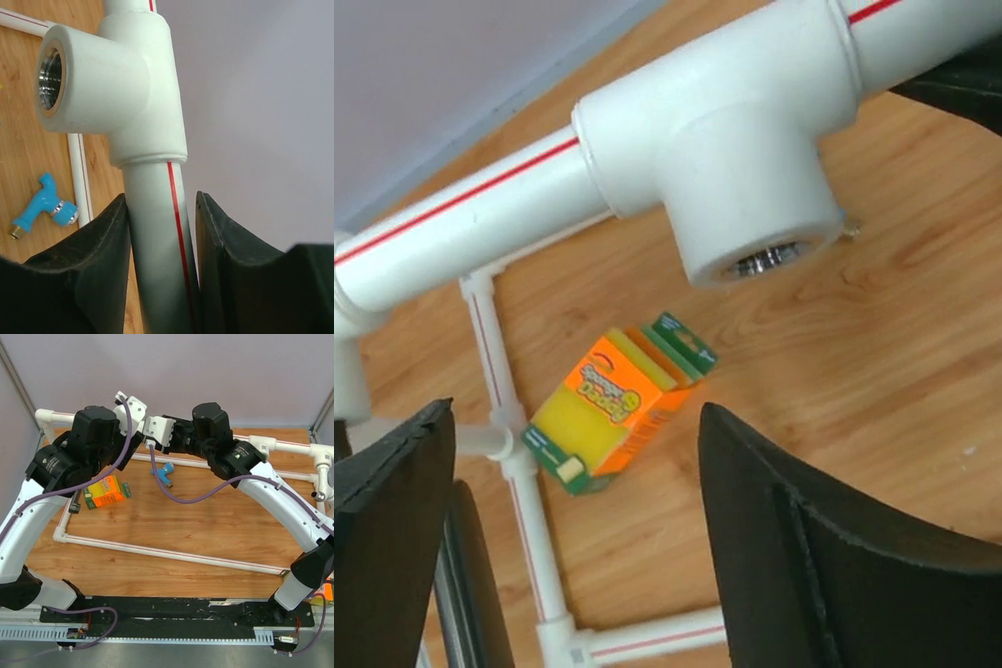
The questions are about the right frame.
I need to move sideways to line up with the orange cardboard box at pixel [615, 403], and the move is 27 mm right.
